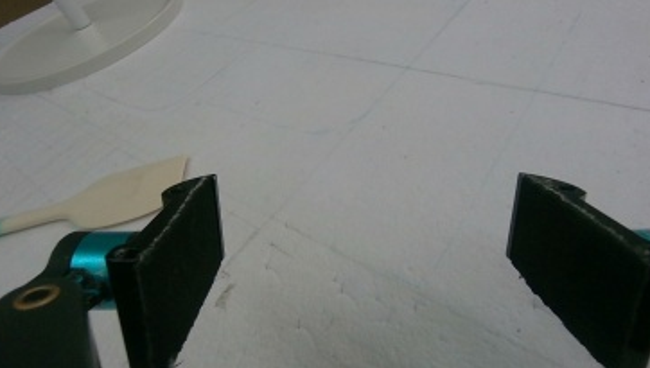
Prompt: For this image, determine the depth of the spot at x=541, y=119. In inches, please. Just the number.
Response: 6.9

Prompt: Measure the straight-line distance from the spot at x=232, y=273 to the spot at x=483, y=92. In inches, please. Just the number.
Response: 5.9

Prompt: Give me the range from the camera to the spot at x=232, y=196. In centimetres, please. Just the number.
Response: 19.2

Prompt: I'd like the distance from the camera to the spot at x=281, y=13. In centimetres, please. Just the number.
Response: 33.3

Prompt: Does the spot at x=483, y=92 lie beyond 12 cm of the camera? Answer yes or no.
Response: yes

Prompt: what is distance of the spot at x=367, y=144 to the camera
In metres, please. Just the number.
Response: 0.193

